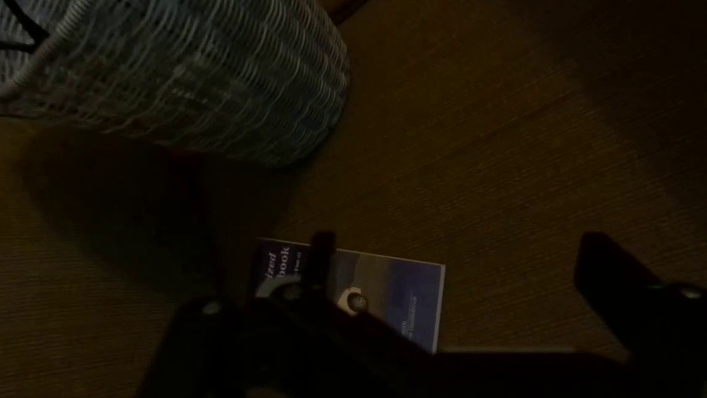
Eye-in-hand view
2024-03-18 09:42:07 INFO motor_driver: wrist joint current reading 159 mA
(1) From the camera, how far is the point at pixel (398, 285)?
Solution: 0.426 m
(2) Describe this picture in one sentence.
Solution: A dimly lit view from above shows a woven container and a printed rectangular item on a brown surface, with dark gripper parts in the foreground.
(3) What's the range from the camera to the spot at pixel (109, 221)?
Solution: 0.488 m
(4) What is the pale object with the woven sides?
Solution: It appears to be a wicker basket.
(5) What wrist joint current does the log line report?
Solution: 159 mA
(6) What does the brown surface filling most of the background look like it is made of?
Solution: It looks like wood, with a visible grain.
